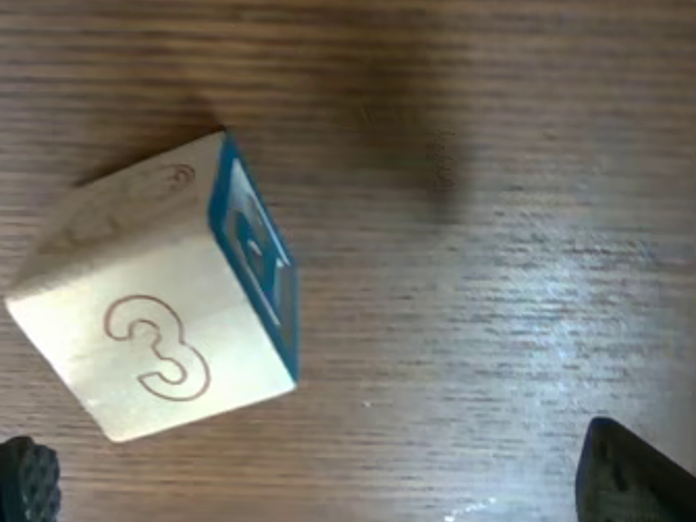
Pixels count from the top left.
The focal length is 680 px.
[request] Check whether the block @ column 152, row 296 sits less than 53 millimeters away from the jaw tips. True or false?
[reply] true
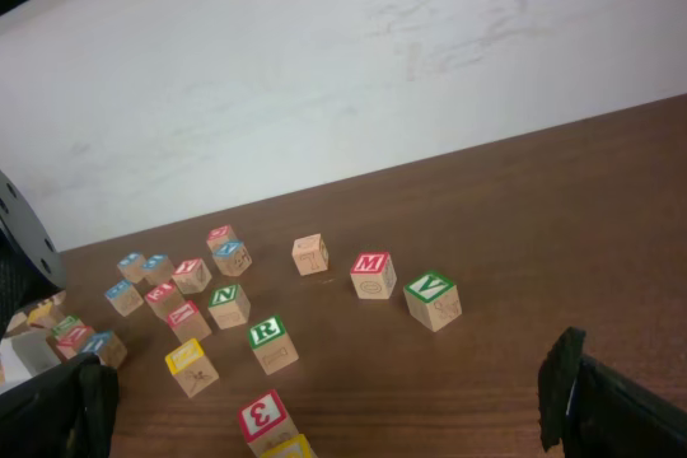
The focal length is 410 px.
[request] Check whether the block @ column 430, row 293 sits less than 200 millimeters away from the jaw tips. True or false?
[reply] false
